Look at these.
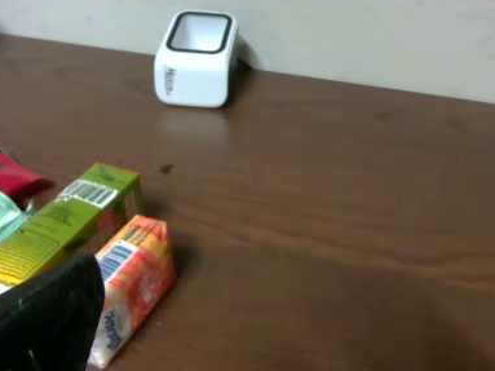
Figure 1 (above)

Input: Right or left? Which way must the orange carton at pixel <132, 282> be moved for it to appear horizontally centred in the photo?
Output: Right.
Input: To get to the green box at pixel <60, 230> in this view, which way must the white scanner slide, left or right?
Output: Left.
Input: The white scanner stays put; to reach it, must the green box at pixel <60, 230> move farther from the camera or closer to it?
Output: Farther.
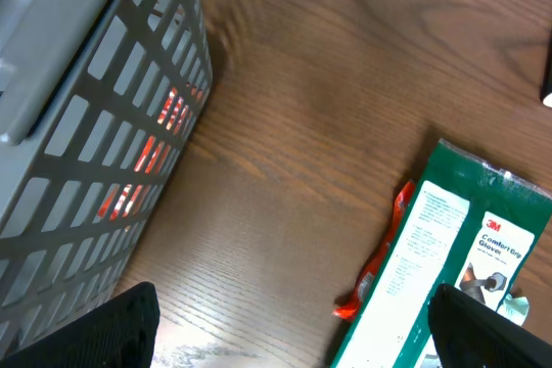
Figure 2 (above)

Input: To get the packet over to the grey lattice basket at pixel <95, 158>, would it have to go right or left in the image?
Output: Left.
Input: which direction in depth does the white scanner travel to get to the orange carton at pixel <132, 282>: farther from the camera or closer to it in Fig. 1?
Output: Closer.
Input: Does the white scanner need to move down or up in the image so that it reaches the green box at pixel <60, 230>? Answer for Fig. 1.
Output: Down.
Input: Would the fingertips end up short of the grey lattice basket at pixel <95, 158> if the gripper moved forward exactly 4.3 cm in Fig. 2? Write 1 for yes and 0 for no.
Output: 1
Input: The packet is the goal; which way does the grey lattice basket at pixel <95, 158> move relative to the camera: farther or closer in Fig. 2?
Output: Farther.
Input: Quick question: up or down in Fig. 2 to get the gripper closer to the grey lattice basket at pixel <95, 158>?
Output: Up.
